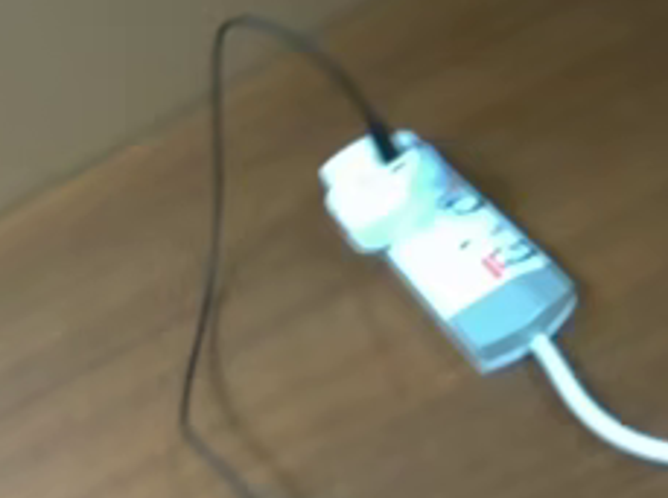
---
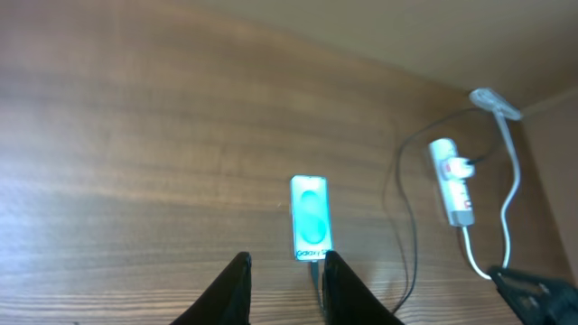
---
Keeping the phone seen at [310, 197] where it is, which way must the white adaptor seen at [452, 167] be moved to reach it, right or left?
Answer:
left
